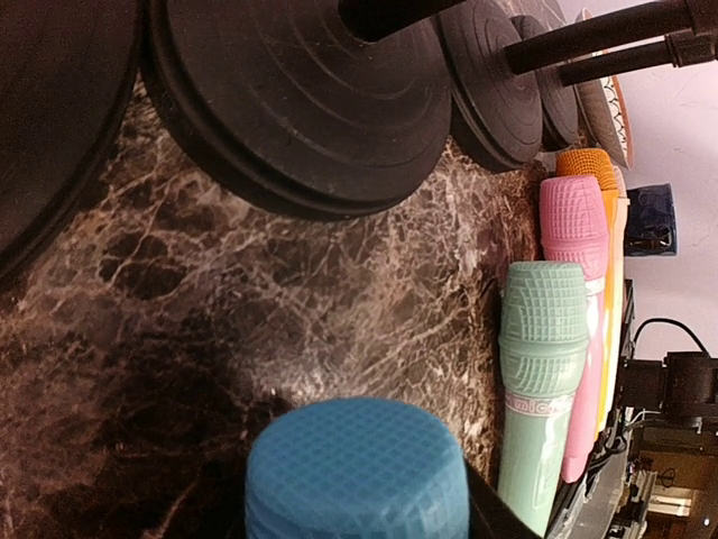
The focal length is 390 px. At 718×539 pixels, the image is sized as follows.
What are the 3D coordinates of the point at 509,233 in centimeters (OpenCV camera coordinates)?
(8.6, -2.0, 19.3)

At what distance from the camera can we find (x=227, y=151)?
0.261ft

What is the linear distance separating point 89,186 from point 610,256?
0.960 feet

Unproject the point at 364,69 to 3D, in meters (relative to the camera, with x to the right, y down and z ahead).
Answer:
(0.004, -0.055, 0.095)

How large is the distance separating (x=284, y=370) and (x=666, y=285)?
0.667 m

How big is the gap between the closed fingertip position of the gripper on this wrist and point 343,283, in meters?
0.056

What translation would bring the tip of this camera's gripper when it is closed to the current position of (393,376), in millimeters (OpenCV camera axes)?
(13, -17, 38)

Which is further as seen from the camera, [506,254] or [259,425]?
[506,254]

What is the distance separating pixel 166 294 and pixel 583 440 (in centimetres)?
28.4

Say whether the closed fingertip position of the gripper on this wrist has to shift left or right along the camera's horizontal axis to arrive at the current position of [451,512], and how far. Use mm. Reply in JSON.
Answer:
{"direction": "right", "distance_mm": 16}

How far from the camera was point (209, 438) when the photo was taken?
86 millimetres

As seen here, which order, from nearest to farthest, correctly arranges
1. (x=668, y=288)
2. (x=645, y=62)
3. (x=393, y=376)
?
(x=393, y=376) < (x=645, y=62) < (x=668, y=288)

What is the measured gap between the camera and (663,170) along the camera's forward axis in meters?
0.426

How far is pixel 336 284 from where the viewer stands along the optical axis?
0.376ft

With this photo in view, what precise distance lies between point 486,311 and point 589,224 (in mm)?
85

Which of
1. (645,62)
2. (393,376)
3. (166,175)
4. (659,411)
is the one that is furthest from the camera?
(659,411)

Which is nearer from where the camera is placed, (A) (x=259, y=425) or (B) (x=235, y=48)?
(B) (x=235, y=48)

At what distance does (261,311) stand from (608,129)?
39.5cm

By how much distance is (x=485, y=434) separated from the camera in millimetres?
173

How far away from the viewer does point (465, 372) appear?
16.1 cm

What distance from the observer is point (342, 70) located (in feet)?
0.300

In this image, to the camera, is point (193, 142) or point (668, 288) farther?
point (668, 288)

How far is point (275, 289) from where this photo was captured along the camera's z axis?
0.101 m

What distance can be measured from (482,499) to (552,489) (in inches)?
5.71

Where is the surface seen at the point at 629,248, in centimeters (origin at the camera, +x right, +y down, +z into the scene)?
(33.9, -2.7, 38.1)

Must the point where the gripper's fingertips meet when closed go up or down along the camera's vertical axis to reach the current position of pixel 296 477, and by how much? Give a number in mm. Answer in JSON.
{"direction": "up", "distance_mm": 17}

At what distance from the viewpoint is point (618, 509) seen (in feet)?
8.230
